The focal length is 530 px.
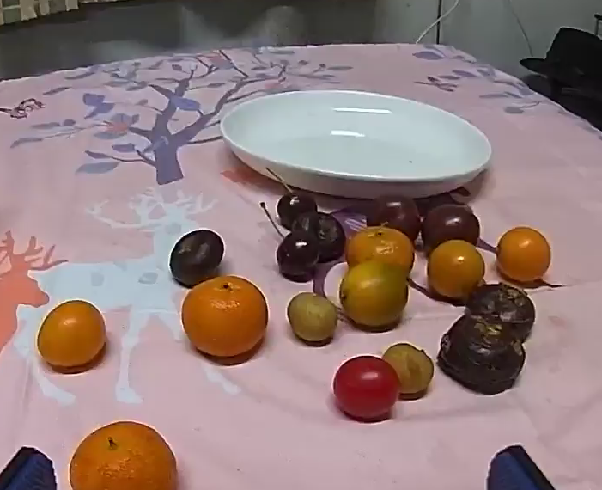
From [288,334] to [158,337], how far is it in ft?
0.24

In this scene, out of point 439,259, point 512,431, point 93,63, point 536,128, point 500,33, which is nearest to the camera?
point 512,431

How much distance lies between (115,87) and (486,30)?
1188 millimetres

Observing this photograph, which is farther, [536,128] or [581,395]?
[536,128]

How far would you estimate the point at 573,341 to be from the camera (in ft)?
0.95

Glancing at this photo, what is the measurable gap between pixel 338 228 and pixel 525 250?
0.13m

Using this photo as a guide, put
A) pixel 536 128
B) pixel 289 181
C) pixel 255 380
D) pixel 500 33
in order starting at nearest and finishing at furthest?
pixel 255 380 → pixel 289 181 → pixel 536 128 → pixel 500 33

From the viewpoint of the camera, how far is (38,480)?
91 millimetres

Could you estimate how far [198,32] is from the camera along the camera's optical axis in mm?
1274

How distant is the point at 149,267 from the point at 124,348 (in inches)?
3.20

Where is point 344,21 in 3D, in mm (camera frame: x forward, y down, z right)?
(1353, -610, 124)

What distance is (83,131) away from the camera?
56.9cm

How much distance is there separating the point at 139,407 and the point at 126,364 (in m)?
0.03

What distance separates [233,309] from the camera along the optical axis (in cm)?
26.5

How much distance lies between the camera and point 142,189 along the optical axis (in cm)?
44.3

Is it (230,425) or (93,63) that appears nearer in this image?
(230,425)

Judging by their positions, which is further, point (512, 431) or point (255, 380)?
point (255, 380)

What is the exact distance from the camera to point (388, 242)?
32.5 cm

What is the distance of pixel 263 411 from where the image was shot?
0.798 feet

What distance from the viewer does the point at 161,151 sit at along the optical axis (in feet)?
1.68

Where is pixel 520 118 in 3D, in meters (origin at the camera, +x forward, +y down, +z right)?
(0.646, -0.173, 0.290)

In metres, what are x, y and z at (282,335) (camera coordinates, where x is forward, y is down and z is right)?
(0.292, 0.050, -0.010)

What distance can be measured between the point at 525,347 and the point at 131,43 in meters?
1.25
